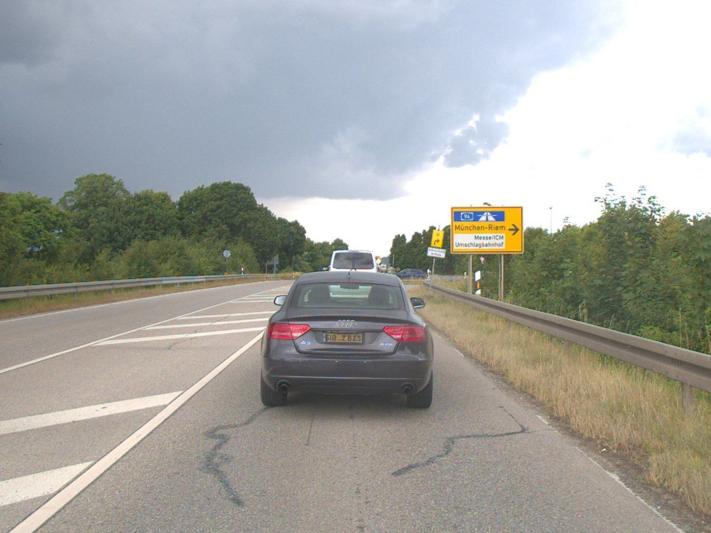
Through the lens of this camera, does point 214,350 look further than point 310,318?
Yes

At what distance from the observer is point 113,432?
261 inches

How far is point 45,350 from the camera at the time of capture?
491 inches

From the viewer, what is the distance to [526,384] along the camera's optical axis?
9.15m

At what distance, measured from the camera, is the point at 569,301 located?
1633 centimetres

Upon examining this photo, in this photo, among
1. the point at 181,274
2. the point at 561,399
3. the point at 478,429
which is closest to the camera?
the point at 478,429

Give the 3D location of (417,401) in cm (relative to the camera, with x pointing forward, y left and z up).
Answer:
(765, -63, -132)

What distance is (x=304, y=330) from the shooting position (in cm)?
705

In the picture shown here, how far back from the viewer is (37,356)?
461 inches

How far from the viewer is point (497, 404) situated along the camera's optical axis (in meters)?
8.17

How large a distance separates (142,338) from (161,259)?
34902 millimetres

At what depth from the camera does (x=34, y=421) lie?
7.10 m

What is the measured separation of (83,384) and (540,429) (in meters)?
5.47

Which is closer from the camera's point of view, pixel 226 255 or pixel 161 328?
pixel 161 328

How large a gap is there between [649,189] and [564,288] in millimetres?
2704

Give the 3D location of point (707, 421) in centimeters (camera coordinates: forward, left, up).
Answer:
(624, -294, -123)

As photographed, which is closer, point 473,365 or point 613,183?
point 473,365

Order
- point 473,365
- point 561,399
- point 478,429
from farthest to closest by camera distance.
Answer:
point 473,365 > point 561,399 > point 478,429

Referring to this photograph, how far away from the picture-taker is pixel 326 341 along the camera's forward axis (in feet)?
23.3

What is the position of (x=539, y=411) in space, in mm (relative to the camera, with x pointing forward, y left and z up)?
(7715, -1899, -1426)

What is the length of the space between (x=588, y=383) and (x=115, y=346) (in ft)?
27.5

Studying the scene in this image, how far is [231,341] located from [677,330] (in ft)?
26.3

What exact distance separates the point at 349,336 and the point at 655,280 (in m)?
6.75
